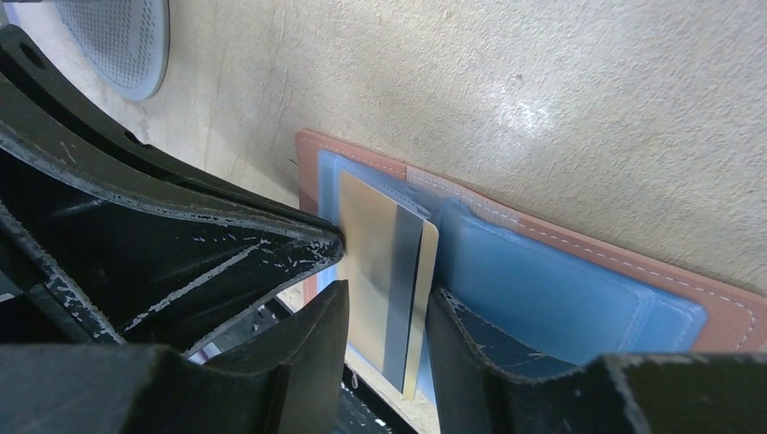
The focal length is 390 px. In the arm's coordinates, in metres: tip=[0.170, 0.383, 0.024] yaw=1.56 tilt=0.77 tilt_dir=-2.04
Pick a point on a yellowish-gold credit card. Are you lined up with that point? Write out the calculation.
Yellowish-gold credit card: at (375, 244)
Where the gripper would land if it went straight down: (394, 286)
Error right in the picture ≈ -0.010 m
Error up in the picture ≈ 0.014 m
Picture right, in the arm's axes = (cos(yaw), sin(yaw)) = (cos(1.56), sin(1.56)) = (0.011, 1.000)
Picture up, in the arm's axes = (-sin(yaw), cos(yaw)) = (-1.000, 0.011)
Move = error right × picture right + error up × picture up = -0.010 × (0.011, 1.000) + 0.014 × (-1.000, 0.011) = (-0.014, -0.010) m
New position = tip + move = (0.170, 0.383) + (-0.014, -0.010) = (0.156, 0.373) m
Length of the move = √((-0.014)² + (-0.010)²) = 0.017 m
Lined up (within 0.02 m)? 0.017 < 0.02, so yes
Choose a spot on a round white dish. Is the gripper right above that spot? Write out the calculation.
Round white dish: at (118, 41)
Where the gripper would land if it went straight down: (394, 286)
Error right in the picture ≈ -0.225 m
Error up in the picture ≈ 0.078 m
Picture right, in the arm's axes = (cos(yaw), sin(yaw)) = (cos(1.56), sin(1.56)) = (0.011, 1.000)
Picture up, in the arm's axes = (-sin(yaw), cos(yaw)) = (-1.000, 0.011)
Move = error right × picture right + error up × picture up = -0.225 × (0.011, 1.000) + 0.078 × (-1.000, 0.011) = (-0.080, -0.224) m
New position = tip + move = (0.170, 0.383) + (-0.080, -0.224) = (0.090, 0.159) m
Length of the move = √((-0.080)² + (-0.224)²) = 0.238 m
Lined up (within 0.02 m)? 0.238 ≥ 0.02, so no
